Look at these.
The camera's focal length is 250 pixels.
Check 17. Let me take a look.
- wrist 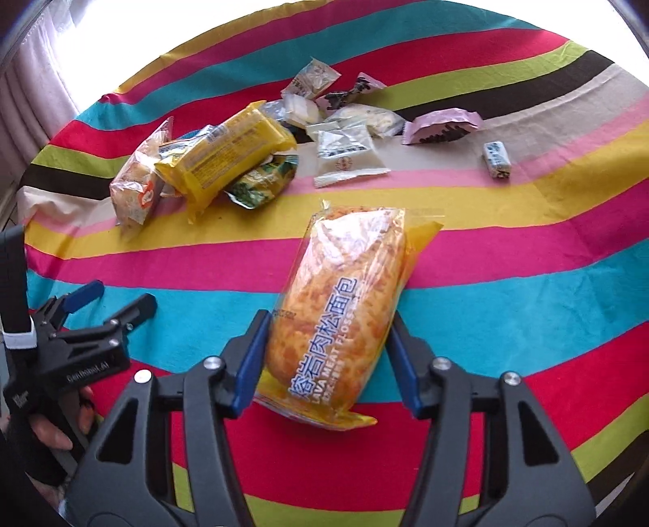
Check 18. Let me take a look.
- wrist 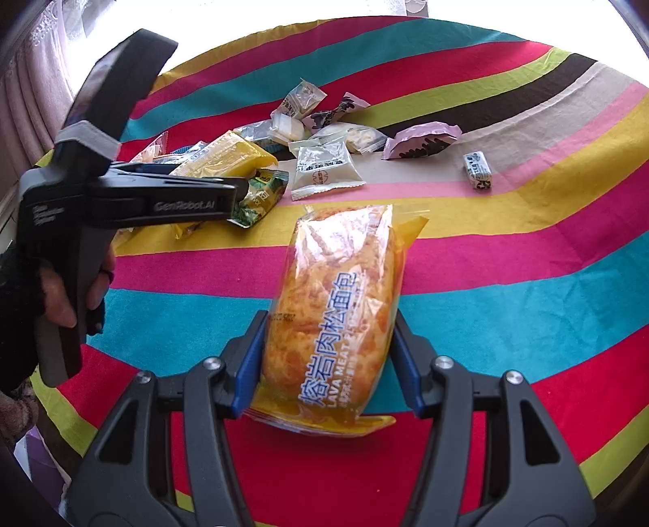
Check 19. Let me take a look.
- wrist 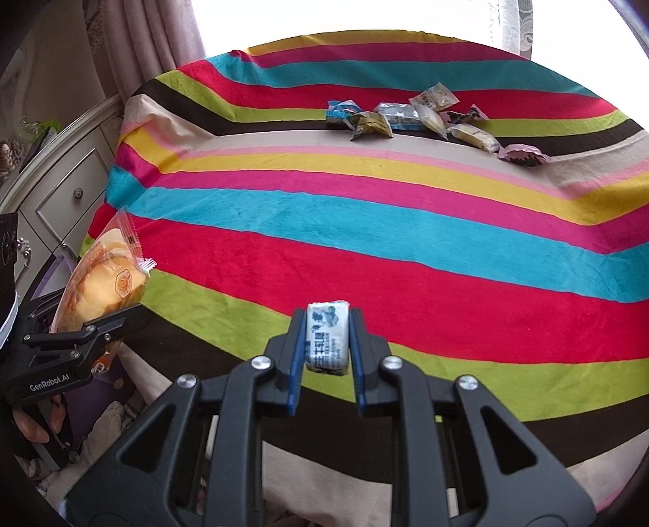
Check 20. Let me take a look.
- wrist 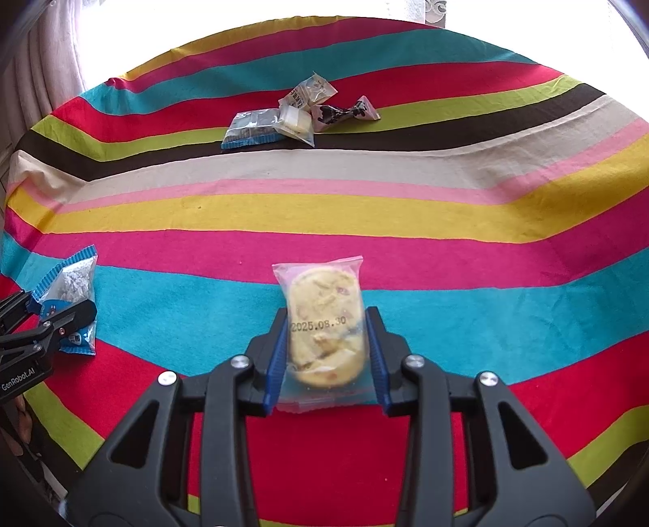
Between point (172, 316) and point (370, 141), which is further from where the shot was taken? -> Point (370, 141)
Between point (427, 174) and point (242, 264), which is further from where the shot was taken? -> Point (427, 174)
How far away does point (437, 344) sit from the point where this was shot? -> Approximately 0.121 m
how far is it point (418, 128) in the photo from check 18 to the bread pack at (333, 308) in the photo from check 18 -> Approximately 0.212 m
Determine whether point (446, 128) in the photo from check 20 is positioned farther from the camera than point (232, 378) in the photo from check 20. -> Yes
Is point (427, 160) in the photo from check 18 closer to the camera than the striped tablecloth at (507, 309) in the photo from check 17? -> No
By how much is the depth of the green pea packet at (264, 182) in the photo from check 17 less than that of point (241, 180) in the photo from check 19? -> 0.111 m
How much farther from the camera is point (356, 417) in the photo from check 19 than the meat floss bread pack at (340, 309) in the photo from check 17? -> 0.030 m
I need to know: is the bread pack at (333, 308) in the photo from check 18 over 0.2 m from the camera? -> No
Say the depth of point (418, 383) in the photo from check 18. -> Approximately 0.070 m
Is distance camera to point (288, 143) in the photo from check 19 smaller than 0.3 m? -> No
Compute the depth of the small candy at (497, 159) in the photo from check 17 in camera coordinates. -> Approximately 0.173 m
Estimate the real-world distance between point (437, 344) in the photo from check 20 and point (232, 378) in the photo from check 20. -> Approximately 0.105 m
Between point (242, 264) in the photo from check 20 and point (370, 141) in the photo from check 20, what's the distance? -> Approximately 0.209 m
